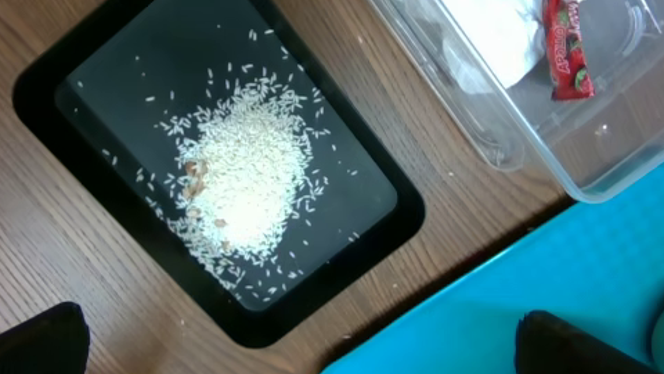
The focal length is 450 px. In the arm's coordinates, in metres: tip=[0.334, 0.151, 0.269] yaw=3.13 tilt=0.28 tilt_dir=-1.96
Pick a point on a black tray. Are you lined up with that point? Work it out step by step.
Black tray: pixel (42, 83)
Spot straight below the gripper: (267, 145)
Offset right in the picture ≈ -0.171 m
Offset up in the picture ≈ 0.048 m
Picture right, in the arm's axes = (cos(yaw), sin(yaw)) = (cos(3.13), sin(3.13)) = (-1.000, 0.012)
Picture up, in the arm's axes = (-sin(yaw), cos(yaw)) = (-0.012, -1.000)
Move = offset right × picture right + offset up × picture up = -0.171 × (-1.000, 0.012) + 0.048 × (-0.012, -1.000) = (0.170, -0.050) m
New position = tip + move = (0.334, 0.151) + (0.170, -0.050) = (0.504, 0.101) m
Distance to move = √(0.170² + (-0.050)²) = 0.177 m
Lined up (within 0.02 m)? 0.177 ≥ 0.02, so no
